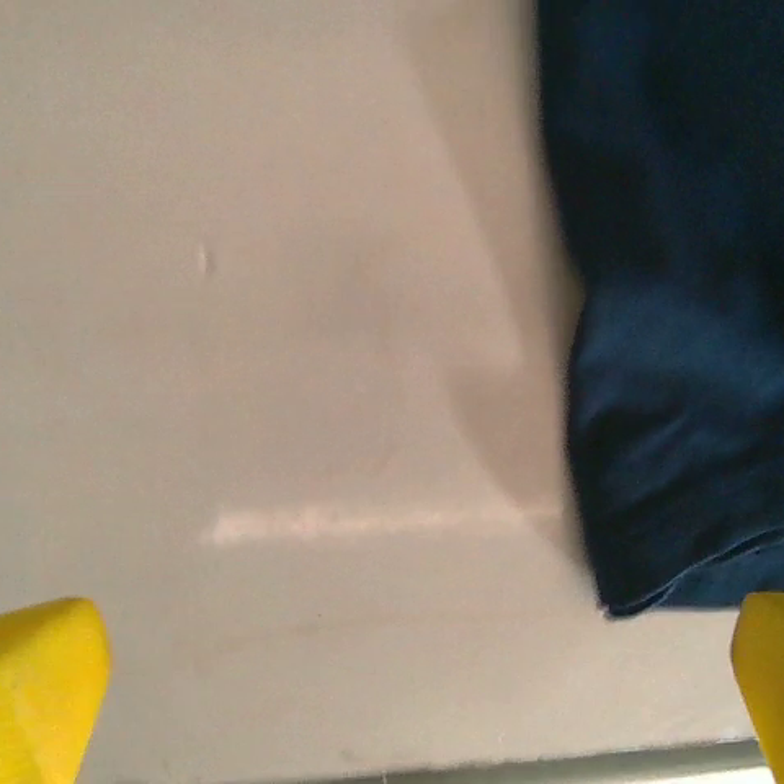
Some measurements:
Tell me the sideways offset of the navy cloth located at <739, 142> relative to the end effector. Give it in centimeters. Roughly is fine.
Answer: 9 to the right
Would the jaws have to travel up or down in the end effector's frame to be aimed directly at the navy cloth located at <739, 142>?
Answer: up
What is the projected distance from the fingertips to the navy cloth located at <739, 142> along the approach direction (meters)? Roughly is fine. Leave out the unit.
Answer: 0.12
